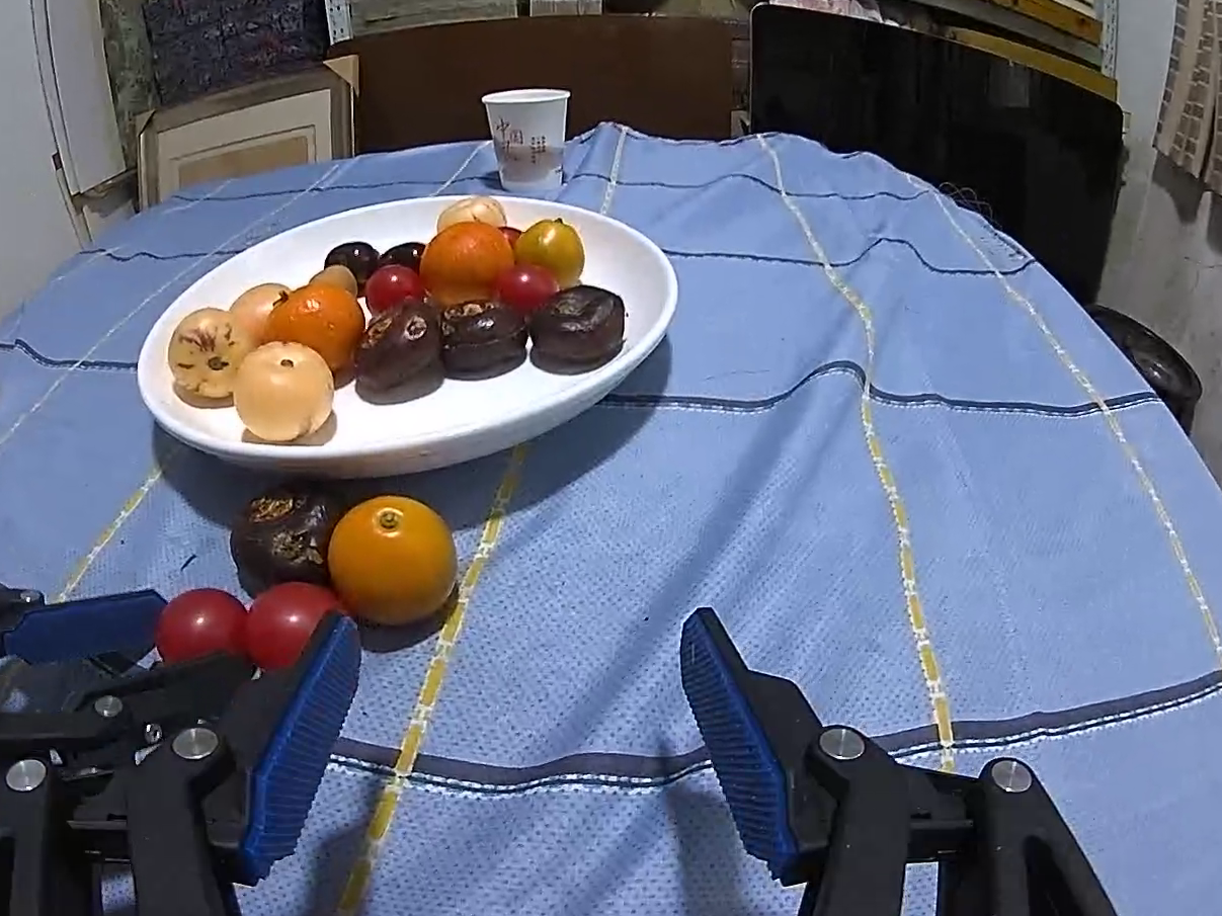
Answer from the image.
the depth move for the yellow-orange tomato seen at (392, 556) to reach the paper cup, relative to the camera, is farther
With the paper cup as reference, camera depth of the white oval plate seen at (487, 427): closer.
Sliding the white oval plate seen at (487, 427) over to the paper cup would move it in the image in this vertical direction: up.
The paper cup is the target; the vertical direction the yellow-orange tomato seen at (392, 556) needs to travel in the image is up.
